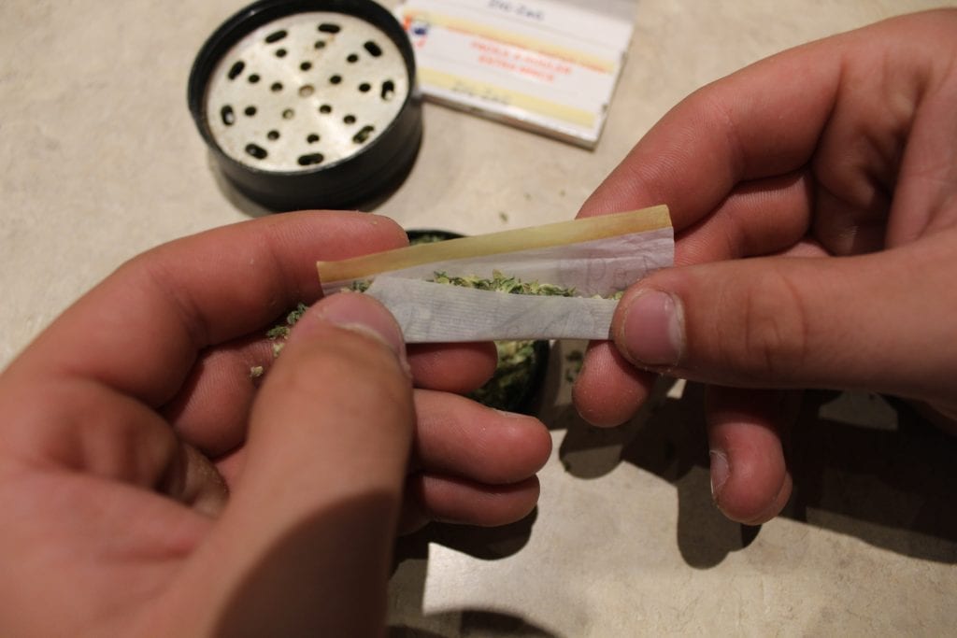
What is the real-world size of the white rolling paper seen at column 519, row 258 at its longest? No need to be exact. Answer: It comes to about 68 millimetres.
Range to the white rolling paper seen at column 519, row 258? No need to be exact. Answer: Approximately 173 millimetres.
